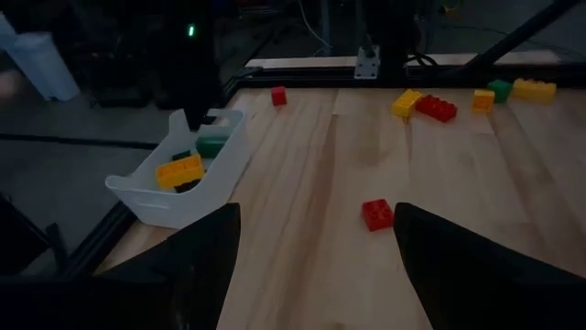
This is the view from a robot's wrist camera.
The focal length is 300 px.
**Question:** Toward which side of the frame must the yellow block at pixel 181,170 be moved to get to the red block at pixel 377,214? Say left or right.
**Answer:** Right.

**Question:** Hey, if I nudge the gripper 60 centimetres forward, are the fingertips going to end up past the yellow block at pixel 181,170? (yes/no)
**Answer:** Yes.

